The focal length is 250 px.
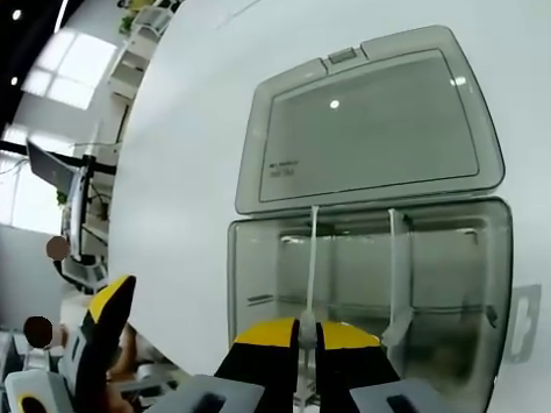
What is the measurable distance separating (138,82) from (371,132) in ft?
15.74

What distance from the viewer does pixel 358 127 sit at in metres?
0.14

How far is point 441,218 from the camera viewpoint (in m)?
0.12

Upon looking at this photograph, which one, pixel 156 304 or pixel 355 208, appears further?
pixel 156 304

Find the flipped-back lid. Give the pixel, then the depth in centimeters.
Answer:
[365,123], 13.5 centimeters

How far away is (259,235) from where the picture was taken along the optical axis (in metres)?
0.18

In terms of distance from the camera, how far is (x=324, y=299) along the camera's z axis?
161mm

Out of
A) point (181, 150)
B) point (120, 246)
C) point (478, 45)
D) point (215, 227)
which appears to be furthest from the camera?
point (120, 246)

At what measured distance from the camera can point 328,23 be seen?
0.660 feet

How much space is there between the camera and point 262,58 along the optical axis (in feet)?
0.84

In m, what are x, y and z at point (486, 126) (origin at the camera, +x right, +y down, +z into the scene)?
(0.100, -0.040, 0.081)

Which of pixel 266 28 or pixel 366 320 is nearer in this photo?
pixel 366 320

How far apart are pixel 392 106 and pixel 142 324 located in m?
0.50

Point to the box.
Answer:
[501,253]

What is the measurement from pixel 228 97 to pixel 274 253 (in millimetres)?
203

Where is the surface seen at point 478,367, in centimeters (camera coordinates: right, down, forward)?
(11.7, 9.8, 8.5)

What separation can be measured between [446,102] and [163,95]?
0.53 metres

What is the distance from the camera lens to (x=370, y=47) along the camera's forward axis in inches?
5.30

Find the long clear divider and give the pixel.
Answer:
[313,263]

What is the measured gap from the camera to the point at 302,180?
6.07 inches
